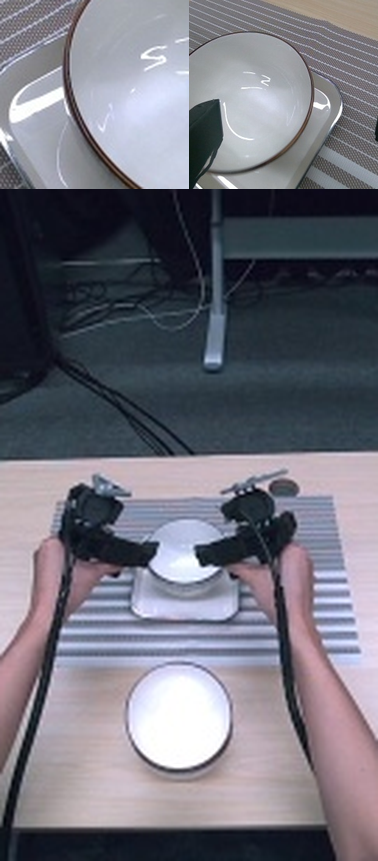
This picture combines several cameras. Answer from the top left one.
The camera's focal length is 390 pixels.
[request] Is the separation between point column 45, row 7 and the camera under 0.12 metres? (Y/N)
[reply] N
[request] Is the separation between point column 15, row 66 and the camera under 0.3 metres? (Y/N)
[reply] Y
[request] Is the separation between point column 177, row 15 and the camera under 0.3 metres? (Y/N)
[reply] Y
[request] Is the separation between point column 50, row 162 and the camera under 0.08 metres? (Y/N)
[reply] N
